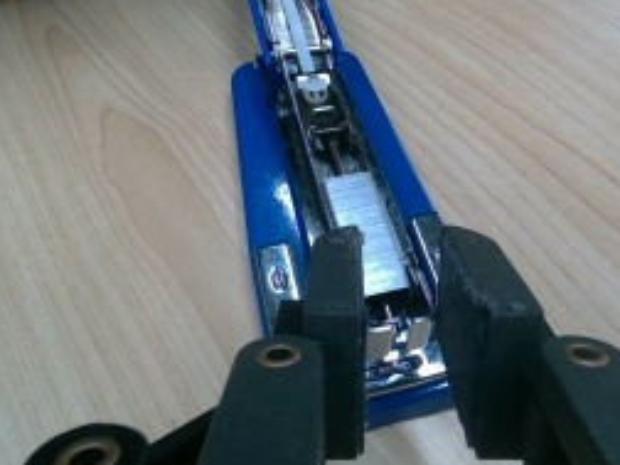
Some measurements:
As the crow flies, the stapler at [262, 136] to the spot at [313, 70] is 28 mm.
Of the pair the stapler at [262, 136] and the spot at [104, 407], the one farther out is the stapler at [262, 136].
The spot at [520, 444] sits 74 mm from the camera.
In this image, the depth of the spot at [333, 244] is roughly 93 mm.
